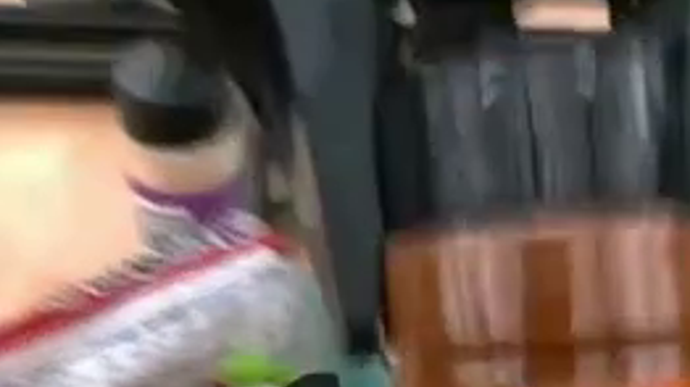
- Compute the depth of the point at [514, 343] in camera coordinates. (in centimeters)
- 10.2 cm, roughly.
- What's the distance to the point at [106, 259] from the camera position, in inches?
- 16.3 in or so.
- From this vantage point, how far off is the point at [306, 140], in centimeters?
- It's roughly 12.5 cm from the lens.
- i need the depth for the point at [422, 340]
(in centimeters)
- 10.9 cm from the camera.
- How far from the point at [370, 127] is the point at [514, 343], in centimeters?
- Somewhere around 4.0 cm.
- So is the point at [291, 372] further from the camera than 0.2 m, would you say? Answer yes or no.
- yes
